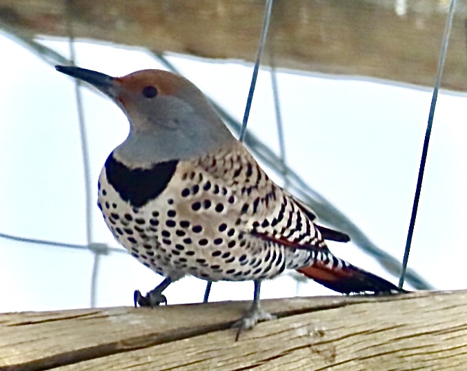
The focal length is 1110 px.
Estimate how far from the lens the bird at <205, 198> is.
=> Its depth is about 0.707 metres.
